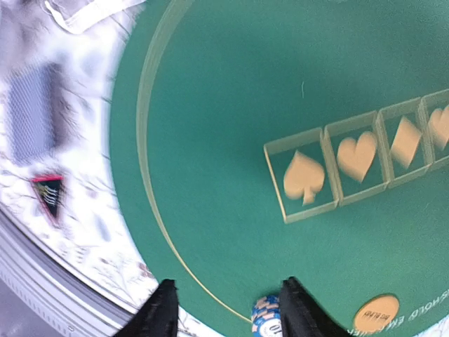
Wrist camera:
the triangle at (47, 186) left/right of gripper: Left.
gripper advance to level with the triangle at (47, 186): 11 centimetres.
